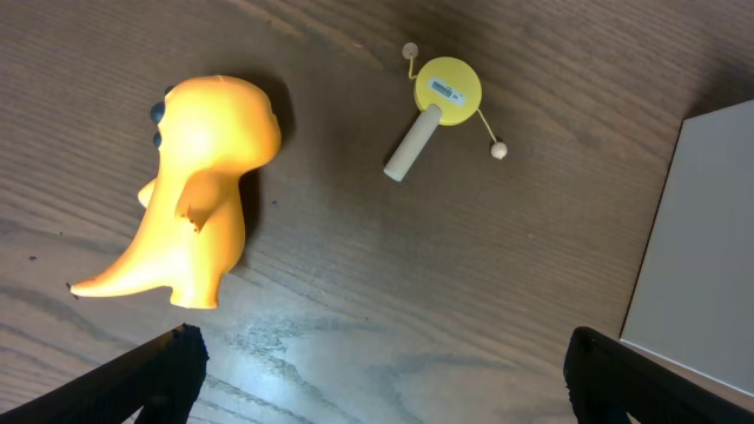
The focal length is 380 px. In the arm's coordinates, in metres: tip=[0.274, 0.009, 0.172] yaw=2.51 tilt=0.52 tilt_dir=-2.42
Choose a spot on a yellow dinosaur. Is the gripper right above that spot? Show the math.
Yellow dinosaur: at (218, 136)
Where the gripper would land: (347, 272)
Offset right in the image ≈ -0.076 m
Offset up in the image ≈ 0.082 m
Image right, in the arm's axes = (cos(yaw), sin(yaw)) = (cos(2.51), sin(2.51)) = (-0.807, 0.590)
Image up, in the arm's axes = (-sin(yaw), cos(yaw)) = (-0.590, -0.807)
Move = offset right · image right + offset up · image up = -0.076 · (-0.807, 0.590) + 0.082 · (-0.590, -0.807) = (0.013, -0.111) m
New position = tip + move = (0.274, 0.009) + (0.013, -0.111) = (0.287, -0.102) m
Distance to move = √(0.013² + (-0.111)²) = 0.112 m
Lined up (within 0.02 m)? 0.112 ≥ 0.02, so no
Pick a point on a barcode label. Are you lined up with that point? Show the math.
Barcode label: at (438, 86)
Where the gripper would land: (347, 272)
Offset right in the image ≈ 0.063 m
Offset up in the image ≈ 0.134 m
Image right, in the arm's axes = (cos(yaw), sin(yaw)) = (cos(2.51), sin(2.51)) = (-0.807, 0.590)
Image up, in the arm's axes = (-sin(yaw), cos(yaw)) = (-0.590, -0.807)
Move = offset right · image right + offset up · image up = 0.063 · (-0.807, 0.590) + 0.134 · (-0.590, -0.807) = (-0.130, -0.071) m
New position = tip + move = (0.274, 0.009) + (-0.130, -0.071) = (0.144, -0.062) m
Distance to move = √((-0.130)² + (-0.071)²) = 0.148 m
Lined up (within 0.02 m)? 0.148 ≥ 0.02, so no
